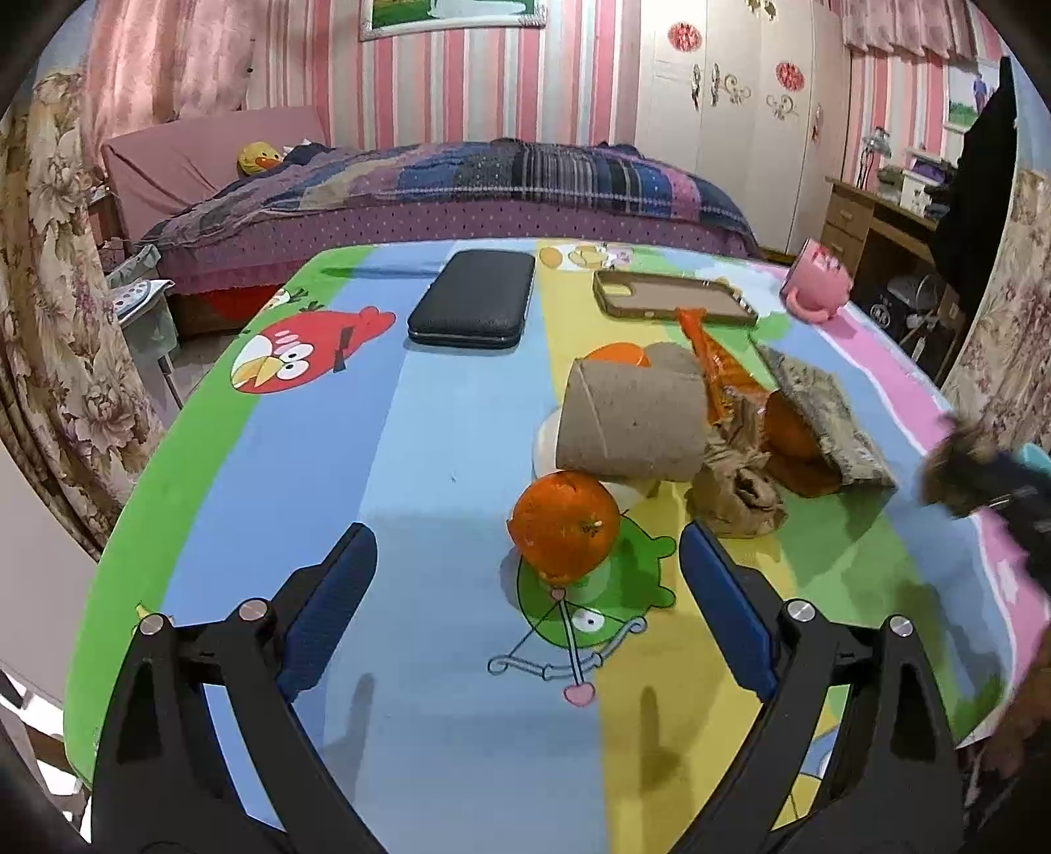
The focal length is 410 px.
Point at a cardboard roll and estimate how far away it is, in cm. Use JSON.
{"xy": [631, 421], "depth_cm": 14.3}
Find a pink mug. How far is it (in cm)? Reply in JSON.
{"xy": [818, 286], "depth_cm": 33.3}
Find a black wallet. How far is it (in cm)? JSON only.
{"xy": [473, 306], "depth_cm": 28.8}
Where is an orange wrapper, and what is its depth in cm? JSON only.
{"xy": [716, 368], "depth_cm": 22.1}
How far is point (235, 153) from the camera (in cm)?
141.6
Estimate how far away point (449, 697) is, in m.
0.112
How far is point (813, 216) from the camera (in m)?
2.046
